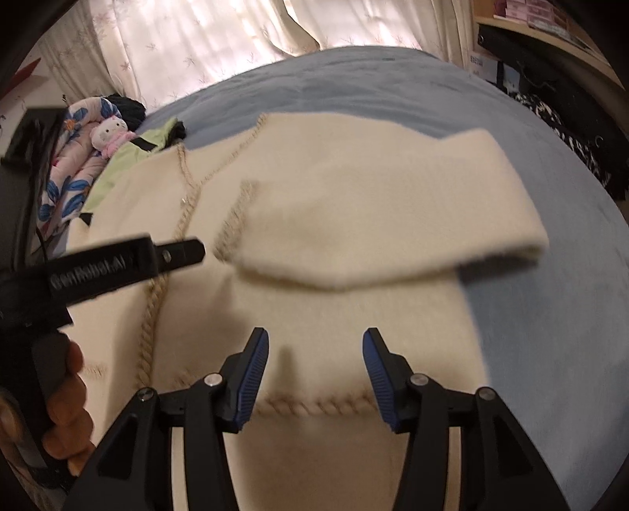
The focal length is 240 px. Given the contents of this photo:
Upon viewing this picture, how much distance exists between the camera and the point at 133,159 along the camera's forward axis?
0.42m

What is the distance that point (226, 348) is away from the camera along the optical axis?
0.510 ft

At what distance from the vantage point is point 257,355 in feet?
0.32

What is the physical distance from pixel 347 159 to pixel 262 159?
0.364ft

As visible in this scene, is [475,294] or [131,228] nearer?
[475,294]

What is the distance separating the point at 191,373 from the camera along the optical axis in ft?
0.48

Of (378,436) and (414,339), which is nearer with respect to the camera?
(378,436)

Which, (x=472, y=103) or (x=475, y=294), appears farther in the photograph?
(x=472, y=103)

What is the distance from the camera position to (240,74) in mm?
813

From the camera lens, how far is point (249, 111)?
17.22 inches

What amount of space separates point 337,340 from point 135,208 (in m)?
0.38

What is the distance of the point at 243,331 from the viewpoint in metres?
0.16

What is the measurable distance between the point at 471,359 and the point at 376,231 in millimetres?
111

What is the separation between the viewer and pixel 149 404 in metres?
0.06

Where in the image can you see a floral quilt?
(71, 173)

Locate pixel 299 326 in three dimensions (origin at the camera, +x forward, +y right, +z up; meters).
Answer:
(0.156, -0.010, -0.037)

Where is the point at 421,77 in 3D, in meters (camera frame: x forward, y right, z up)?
(0.402, 0.258, 0.466)

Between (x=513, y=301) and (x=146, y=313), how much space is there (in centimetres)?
30.4
